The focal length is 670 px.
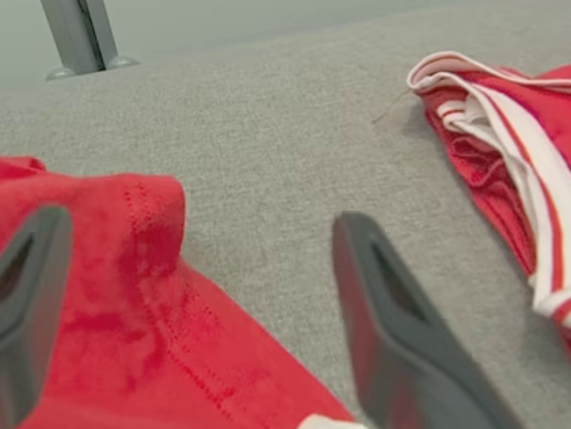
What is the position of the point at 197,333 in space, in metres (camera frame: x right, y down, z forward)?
(-0.029, 0.038, 0.216)

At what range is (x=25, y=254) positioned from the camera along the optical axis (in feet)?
0.30

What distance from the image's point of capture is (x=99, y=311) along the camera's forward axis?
0.654ft

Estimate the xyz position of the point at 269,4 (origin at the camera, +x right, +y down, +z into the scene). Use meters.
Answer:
(-0.018, -0.223, 0.698)

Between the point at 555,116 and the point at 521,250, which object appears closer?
the point at 521,250

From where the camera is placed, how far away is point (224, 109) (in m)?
0.35

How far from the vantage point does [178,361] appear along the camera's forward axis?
209 millimetres

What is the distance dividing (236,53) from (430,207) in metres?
0.20

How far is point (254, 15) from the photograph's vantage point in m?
0.70

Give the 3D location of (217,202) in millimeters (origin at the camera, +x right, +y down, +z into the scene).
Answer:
(-29, -5, 279)

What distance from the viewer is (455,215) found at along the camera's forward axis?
0.852 ft

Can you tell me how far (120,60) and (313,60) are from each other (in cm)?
38.2

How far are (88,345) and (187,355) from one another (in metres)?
0.03

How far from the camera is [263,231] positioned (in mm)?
262

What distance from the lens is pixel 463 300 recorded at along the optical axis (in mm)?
228

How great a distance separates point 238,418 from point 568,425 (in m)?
0.09

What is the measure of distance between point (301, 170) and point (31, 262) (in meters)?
0.21

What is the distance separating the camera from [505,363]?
209mm
